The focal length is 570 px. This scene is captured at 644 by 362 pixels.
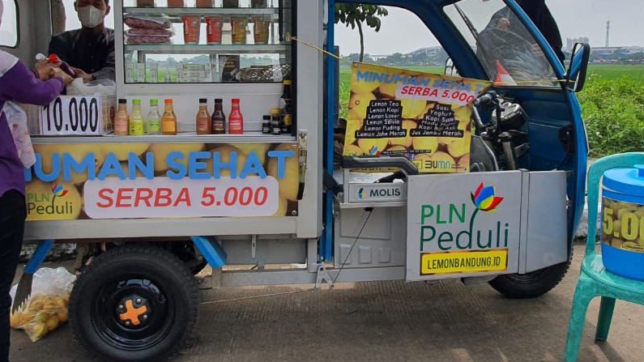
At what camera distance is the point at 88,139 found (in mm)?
2823

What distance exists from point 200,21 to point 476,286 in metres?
2.69

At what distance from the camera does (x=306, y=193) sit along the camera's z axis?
9.87 feet

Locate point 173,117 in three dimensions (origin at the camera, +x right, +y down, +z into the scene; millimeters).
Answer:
(-792, -339, 2949)

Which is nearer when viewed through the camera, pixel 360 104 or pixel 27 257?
pixel 360 104

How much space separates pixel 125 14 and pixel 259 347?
79.1 inches

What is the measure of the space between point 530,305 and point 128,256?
2.61 metres

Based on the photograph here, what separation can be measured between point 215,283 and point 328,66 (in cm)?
135

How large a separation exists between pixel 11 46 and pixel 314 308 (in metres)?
2.81

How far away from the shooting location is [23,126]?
2.55m

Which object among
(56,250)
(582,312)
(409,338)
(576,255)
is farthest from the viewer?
(576,255)

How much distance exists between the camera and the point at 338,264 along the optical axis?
10.7ft

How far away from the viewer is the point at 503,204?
10.6ft

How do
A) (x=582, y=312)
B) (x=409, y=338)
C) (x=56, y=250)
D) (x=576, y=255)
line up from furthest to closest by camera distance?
(x=576, y=255), (x=56, y=250), (x=409, y=338), (x=582, y=312)

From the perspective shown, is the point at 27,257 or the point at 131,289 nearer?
the point at 131,289

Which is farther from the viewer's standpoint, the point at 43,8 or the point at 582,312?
the point at 43,8

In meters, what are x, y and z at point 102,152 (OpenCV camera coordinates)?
(-1.13, -0.15, 2.84)

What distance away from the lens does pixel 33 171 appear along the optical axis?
279cm

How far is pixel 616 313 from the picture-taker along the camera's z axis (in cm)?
380

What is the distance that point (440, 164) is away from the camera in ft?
10.7

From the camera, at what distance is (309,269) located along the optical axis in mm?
3229

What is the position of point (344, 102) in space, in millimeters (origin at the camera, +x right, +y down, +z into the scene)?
(139, -524, 3716)

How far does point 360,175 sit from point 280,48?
865 millimetres
